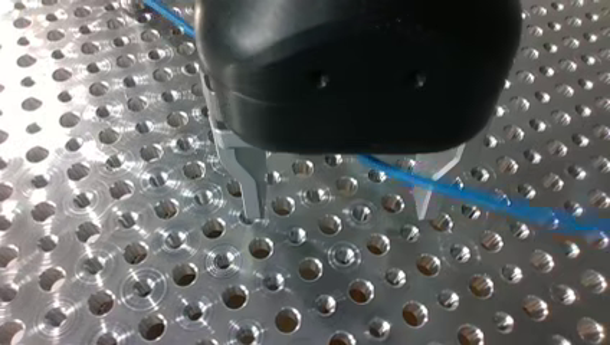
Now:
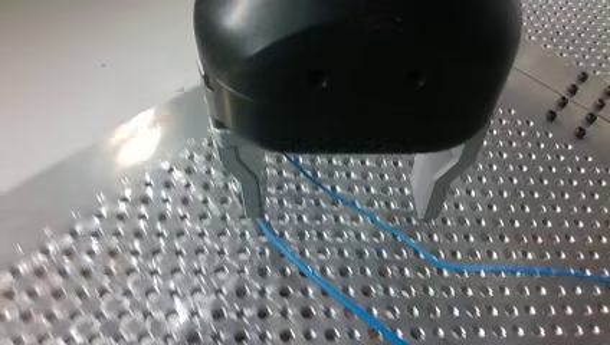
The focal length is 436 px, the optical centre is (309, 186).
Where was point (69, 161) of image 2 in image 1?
out of view
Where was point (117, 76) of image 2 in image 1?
out of view
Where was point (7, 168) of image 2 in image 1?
out of view
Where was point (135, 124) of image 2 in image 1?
out of view
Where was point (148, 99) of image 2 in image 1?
out of view
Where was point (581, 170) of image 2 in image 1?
out of view
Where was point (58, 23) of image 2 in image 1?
out of view
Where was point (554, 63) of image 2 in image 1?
out of view
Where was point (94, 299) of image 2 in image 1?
out of view
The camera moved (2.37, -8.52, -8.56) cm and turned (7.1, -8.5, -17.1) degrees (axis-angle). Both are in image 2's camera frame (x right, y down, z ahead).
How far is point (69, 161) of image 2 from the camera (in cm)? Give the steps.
Same point in image 1: out of view, so can't triangulate
Depth by eye ≈ 33.3 cm
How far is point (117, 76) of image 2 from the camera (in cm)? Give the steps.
Same point in image 1: out of view, so can't triangulate
Depth by eye ≈ 39.5 cm
